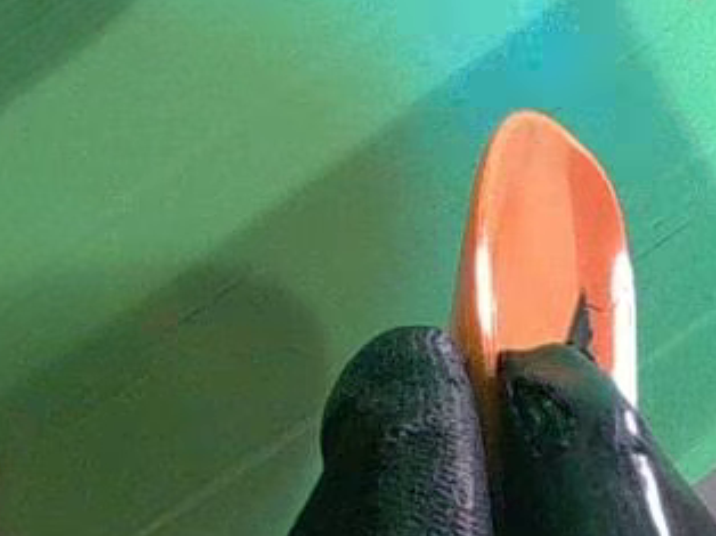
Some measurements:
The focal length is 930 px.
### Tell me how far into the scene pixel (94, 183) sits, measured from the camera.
Its depth is about 322 millimeters.

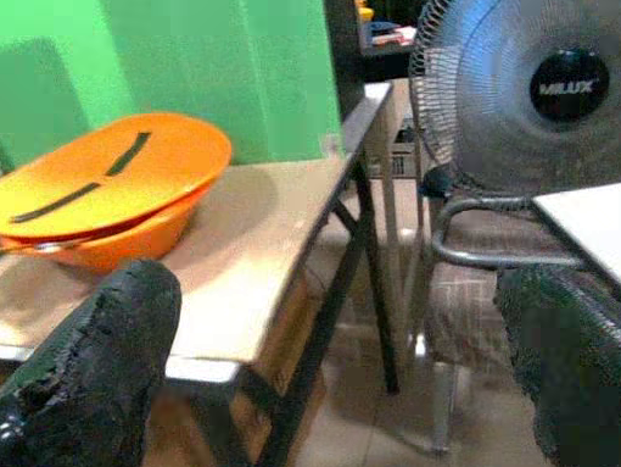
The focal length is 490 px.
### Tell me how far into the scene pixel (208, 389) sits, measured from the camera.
Its depth is about 292 millimeters.

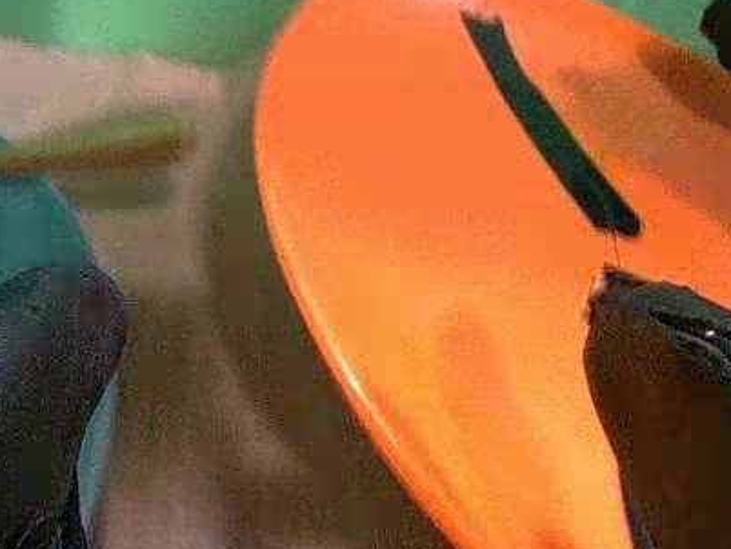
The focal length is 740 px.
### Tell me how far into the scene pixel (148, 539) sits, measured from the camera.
Its depth is about 156 millimeters.

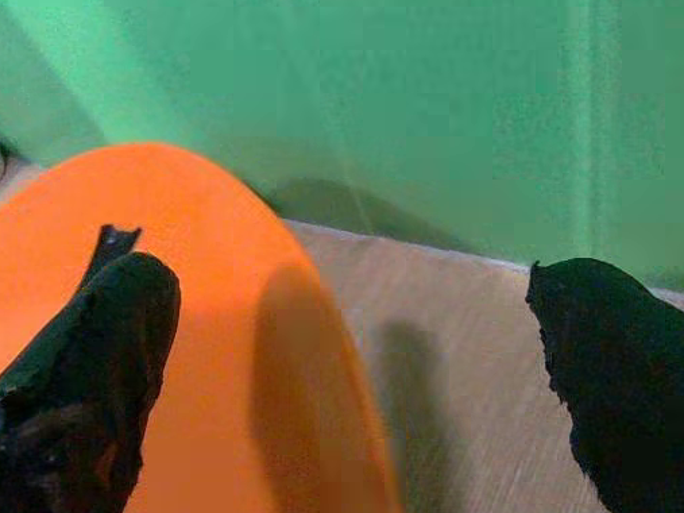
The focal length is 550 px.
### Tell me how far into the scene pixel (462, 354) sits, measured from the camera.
Its depth is about 191 millimeters.

